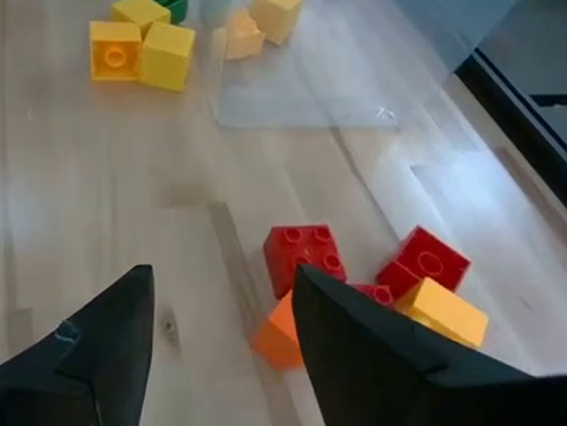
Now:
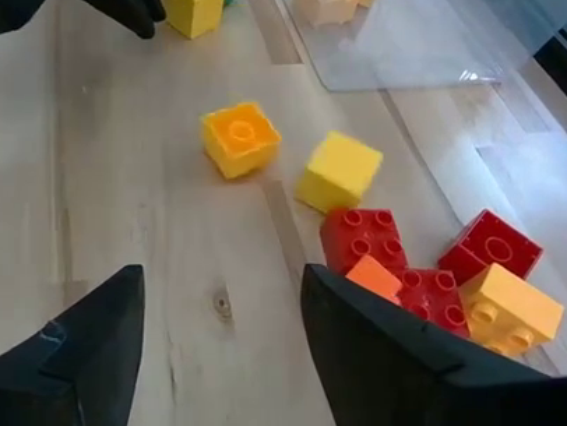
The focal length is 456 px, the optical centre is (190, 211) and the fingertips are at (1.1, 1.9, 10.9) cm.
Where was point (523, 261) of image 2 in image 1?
[452, 274]
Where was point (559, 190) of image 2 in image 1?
[486, 206]
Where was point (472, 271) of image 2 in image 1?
[407, 285]
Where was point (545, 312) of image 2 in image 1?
[472, 322]
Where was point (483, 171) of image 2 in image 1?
[418, 188]
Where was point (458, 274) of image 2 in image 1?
[394, 288]
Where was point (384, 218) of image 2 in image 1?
[323, 234]
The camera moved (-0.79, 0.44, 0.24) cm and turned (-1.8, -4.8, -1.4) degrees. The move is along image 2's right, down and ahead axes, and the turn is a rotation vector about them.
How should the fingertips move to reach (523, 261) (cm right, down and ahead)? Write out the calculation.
In image 1: (452, 274)
Lens distortion: small
With the camera's turn undone = (452, 274) rotated by (1.8, 4.8, 1.4) degrees = (503, 270)
Shift in x = 503 − 523 = -20 px
Pixels from centre = 503 − 190 = 313 px
Depth = (focal length × move right − pixels from centre × move ahead) / shift = (456 × (-0.79) − 313 × 0.24) / (-20) = (-360.24 − 75.12) / (-20) = -435.36 / (-20) = 21.8 cm
Right of the camera ≈ 16.1 cm
Down from the camera ≈ 2.4 cm
From the fingertips = (right, down, depth) − fingertips = (16.1, 2.4, 21.8) − (1.1, 1.9, 10.9) = (15.0, 0.5, 10.9) cm
Between the fingers? no
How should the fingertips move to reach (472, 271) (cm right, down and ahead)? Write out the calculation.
In image 1: (407, 285)
Lens distortion: small
With the camera's turn undone = (407, 285) rotated by (1.8, 4.8, 1.4) degrees = (453, 279)
Shift in x = 453 − 472 = -19 px
Pixels from centre = 453 − 190 = 263 px
Depth = (focal length × move right − pixels from centre × move ahead) / shift = (456 × (-0.79) − 263 × 0.24) / (-19) = (-360.24 − 63.12) / (-19) = -423.36 / (-19) = 22.3 cm
Right of the camera = (x − centre x) × depth / focal length = (472 − 190) × 22.3 / 456 = 13.8 cm
Down from the camera = (y − centre y) × depth / focal length = (271 − 211) × 22.3 / 456 = 2.9 cm
From the fingertips = (right, down, depth) − fingertips = (13.8, 2.9, 22.3) − (1.1, 1.9, 10.9) = (12.7, 1.0, 11.4) cm
Between the fingers? no
